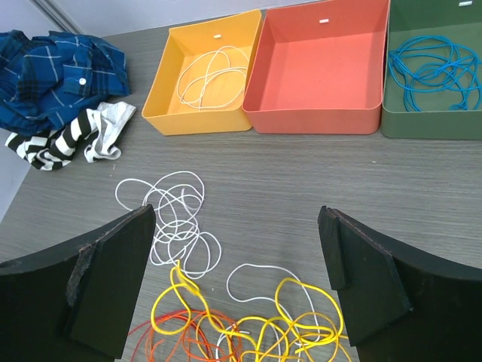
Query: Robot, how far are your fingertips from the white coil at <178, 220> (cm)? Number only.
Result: 30.9
